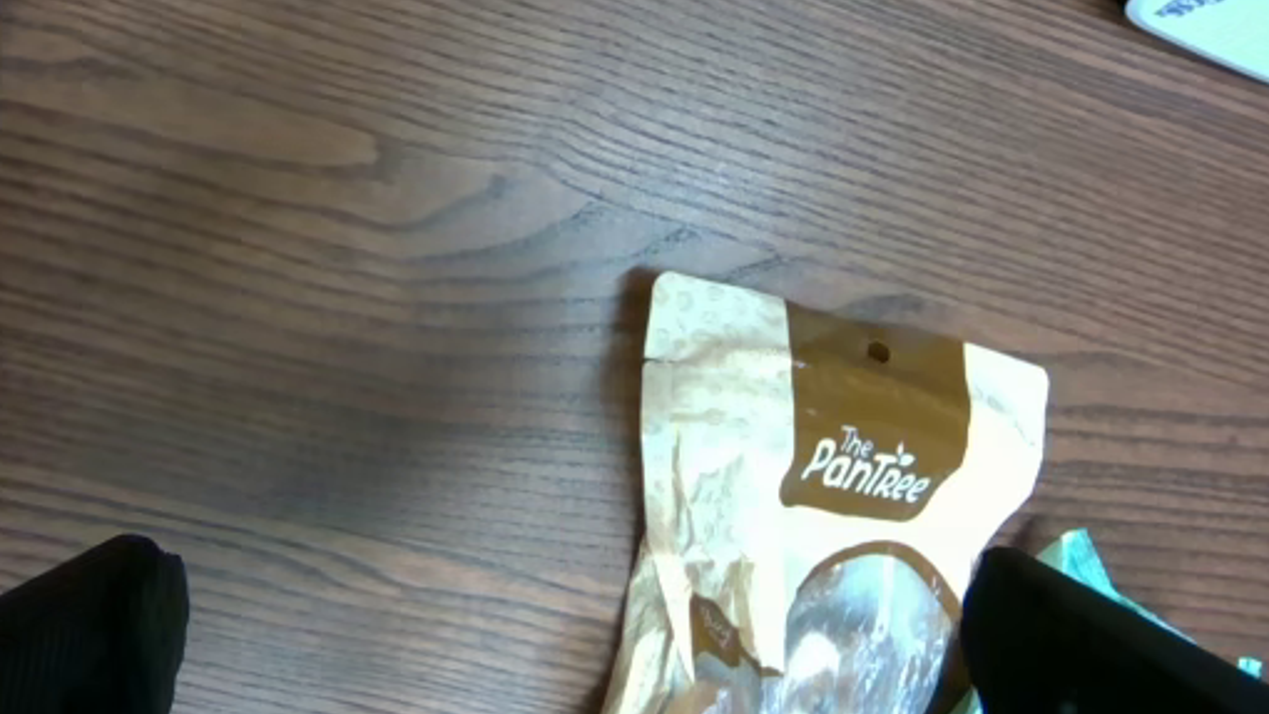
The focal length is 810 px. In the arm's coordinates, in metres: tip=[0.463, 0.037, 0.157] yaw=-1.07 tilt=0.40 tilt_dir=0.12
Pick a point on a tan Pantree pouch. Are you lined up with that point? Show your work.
Tan Pantree pouch: at (844, 434)
Where the gripper would land: (481, 362)
Error right in the picture ≈ 0.103 m
Error up in the picture ≈ -0.016 m
Picture right, in the arm's axes = (cos(yaw), sin(yaw)) = (cos(-1.07), sin(-1.07)) = (0.480, -0.877)
Picture up, in the arm's axes = (-sin(yaw), cos(yaw)) = (0.877, 0.480)
Move = error right × picture right + error up × picture up = 0.103 × (0.480, -0.877) + (-0.016) × (0.877, 0.480) = (0.035, -0.098) m
Goal = tip + move = (0.463, 0.037) + (0.035, -0.098) = (0.498, -0.061) m
Length of the move = √(0.035² + (-0.098)²) = 0.104 m
Lined up (within 0.02 m)? 0.104 ≥ 0.02, so no
